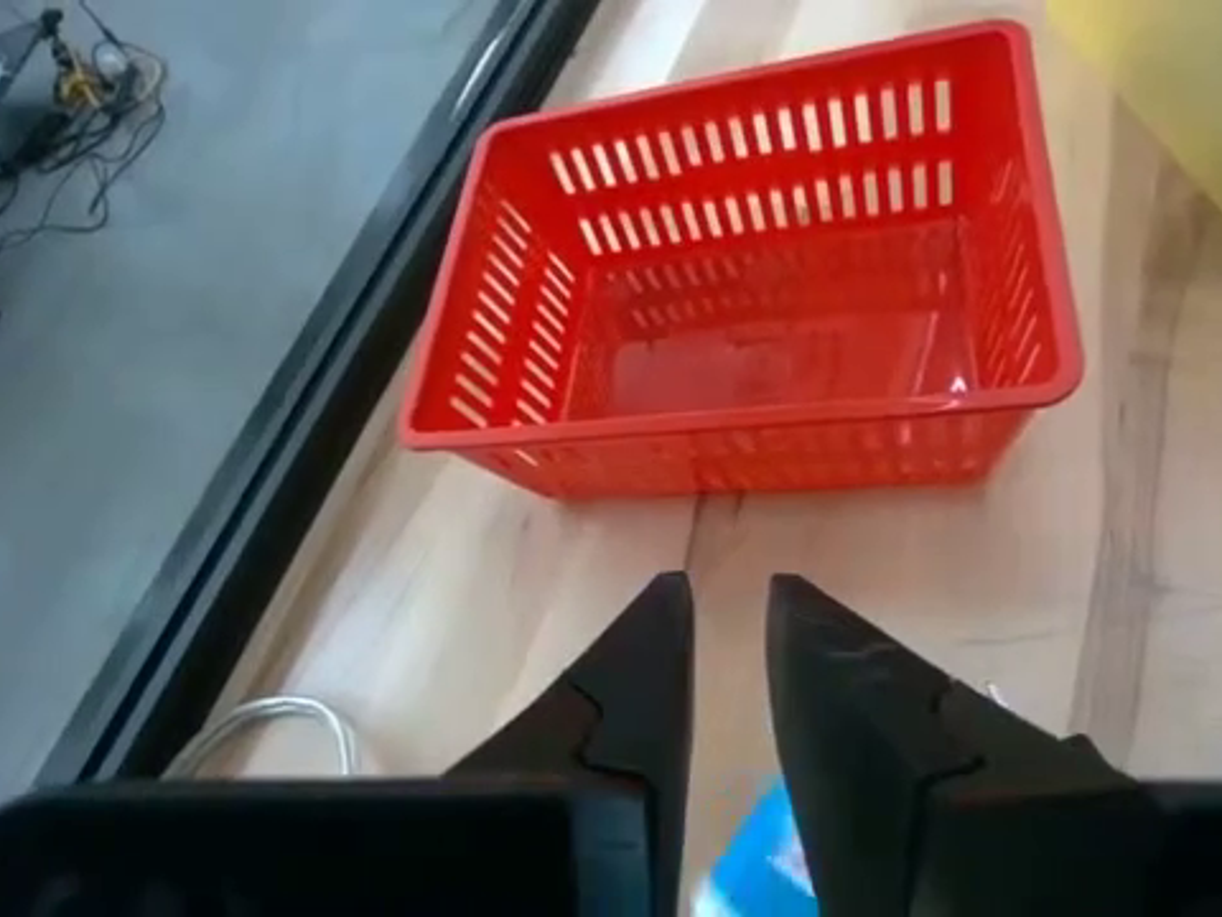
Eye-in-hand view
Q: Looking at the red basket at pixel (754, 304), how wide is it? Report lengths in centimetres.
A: Roughly 15.4 cm.
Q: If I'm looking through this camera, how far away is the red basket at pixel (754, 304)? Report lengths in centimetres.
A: Roughly 26.5 cm.
